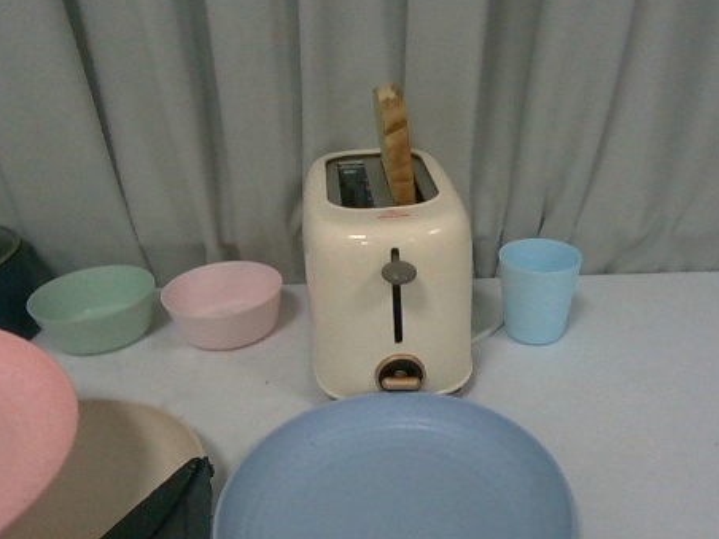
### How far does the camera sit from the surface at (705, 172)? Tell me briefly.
Approximately 64.4 centimetres.

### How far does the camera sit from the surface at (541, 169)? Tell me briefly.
Approximately 64.1 centimetres.

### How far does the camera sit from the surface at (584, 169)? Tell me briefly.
Approximately 63.5 centimetres.

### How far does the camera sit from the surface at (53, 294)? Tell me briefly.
Approximately 66.0 centimetres.

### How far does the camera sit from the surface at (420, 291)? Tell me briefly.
Approximately 46.5 centimetres.

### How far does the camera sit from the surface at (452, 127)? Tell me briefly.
Approximately 60.9 centimetres.

